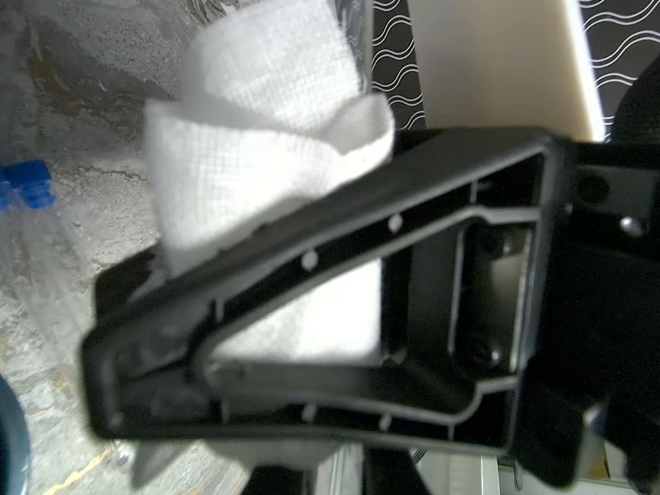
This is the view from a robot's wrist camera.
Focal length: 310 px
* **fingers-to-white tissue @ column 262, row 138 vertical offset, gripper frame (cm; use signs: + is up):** 7.3
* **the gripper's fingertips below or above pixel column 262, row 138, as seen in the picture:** below
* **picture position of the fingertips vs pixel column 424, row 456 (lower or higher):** higher
